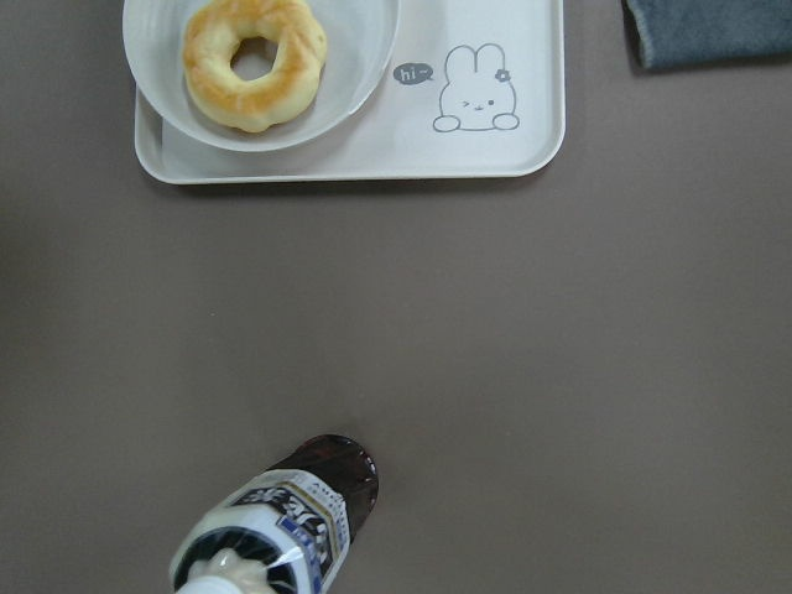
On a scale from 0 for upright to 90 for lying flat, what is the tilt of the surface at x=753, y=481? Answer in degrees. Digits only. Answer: 90
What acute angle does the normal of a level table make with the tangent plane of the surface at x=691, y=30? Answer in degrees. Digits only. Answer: 81
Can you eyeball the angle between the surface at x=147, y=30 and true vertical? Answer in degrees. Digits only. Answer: 43
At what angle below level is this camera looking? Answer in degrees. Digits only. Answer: 83
